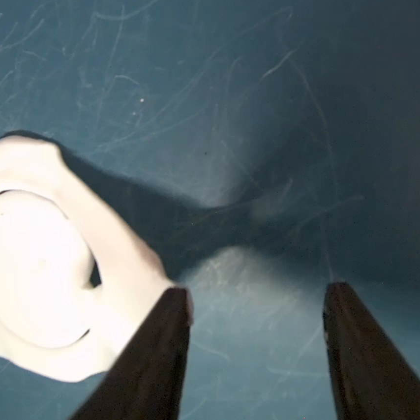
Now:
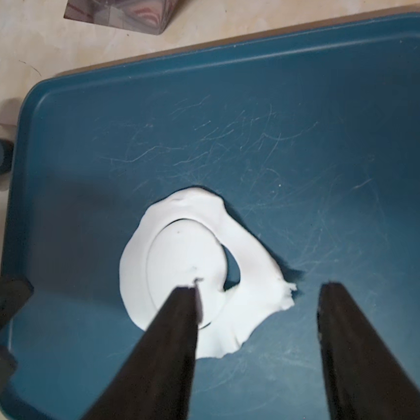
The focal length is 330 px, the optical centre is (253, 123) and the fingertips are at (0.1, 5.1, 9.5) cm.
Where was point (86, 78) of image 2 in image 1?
out of view
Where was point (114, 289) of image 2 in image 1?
out of view
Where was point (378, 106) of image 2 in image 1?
out of view
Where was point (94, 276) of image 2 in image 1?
out of view
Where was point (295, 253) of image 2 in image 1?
[190, 204]
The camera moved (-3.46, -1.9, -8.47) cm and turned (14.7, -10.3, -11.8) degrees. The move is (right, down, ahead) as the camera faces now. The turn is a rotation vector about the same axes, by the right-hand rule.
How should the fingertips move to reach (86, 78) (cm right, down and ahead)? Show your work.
Same point in image 1: out of view, so can't triangulate
Estimated depth ≈ 29.3 cm
Right of the camera ≈ -14.8 cm
Down from the camera ≈ -3.7 cm
Offset = (right, down, depth) - fingertips = (-14.8, -3.7, 29.3) - (0.1, 5.1, 9.5) = (-14.9, -8.8, 19.8) cm
Would closing now pinch that exact spot? no
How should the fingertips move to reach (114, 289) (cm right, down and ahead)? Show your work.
Same point in image 1: out of view, so can't triangulate
Estimated depth ≈ 24.6 cm
Right of the camera ≈ -10.4 cm
Down from the camera ≈ 11.6 cm
Offset = (right, down, depth) - fingertips = (-10.4, 11.6, 24.6) - (0.1, 5.1, 9.5) = (-10.5, 6.5, 15.1) cm
Would closing now pinch that exact spot? no
